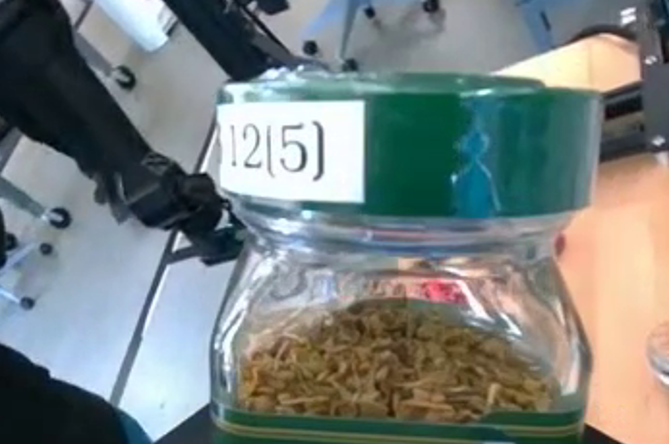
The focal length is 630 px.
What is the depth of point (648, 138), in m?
0.551
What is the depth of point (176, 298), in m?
2.550
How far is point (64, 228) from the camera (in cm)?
365.4
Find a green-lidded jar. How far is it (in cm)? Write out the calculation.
Pixel: (405, 358)
Edge pixels: (213, 367), (588, 376)
Apparent span = sqrt((588 - 213)^2 + (376 - 367)^2) = 375 px
Physical span ≈ 4.3 cm
Depth = focal length * physical span / apparent span = 630 * 4.3 / 375 = 7.2 cm
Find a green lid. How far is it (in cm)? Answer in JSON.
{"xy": [405, 145], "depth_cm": 5.9}
